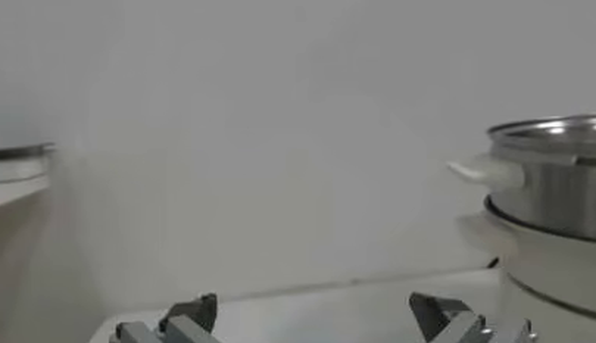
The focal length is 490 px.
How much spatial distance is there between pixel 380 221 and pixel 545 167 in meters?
0.347

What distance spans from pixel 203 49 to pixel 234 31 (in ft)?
0.156

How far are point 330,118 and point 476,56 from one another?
0.722 feet

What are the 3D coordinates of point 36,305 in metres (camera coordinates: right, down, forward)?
(-0.380, 0.194, 0.683)

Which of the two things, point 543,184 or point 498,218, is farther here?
point 498,218

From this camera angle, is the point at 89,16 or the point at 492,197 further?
the point at 89,16

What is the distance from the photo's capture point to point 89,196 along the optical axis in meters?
0.666

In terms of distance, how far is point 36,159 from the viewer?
1.987 ft

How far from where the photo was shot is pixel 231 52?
2.142 ft

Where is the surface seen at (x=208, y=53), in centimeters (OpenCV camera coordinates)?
(-12.1, -15.7, 65.1)

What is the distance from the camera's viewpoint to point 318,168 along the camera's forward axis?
68.6 centimetres

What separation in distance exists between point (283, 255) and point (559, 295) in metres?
0.393

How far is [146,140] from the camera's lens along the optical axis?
0.661 meters

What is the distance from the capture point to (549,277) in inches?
15.30

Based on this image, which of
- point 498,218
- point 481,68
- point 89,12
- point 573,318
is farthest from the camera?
point 481,68

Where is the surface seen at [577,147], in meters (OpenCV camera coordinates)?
(0.202, -0.017, 0.351)

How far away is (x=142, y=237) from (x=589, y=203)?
1.804ft

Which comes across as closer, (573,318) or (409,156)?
(573,318)

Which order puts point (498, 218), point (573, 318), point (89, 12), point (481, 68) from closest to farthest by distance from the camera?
point (573, 318), point (498, 218), point (89, 12), point (481, 68)

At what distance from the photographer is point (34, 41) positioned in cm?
63.1

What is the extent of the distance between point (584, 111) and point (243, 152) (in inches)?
19.51

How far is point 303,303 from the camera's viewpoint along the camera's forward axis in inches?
25.84

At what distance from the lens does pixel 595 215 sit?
13.66 inches
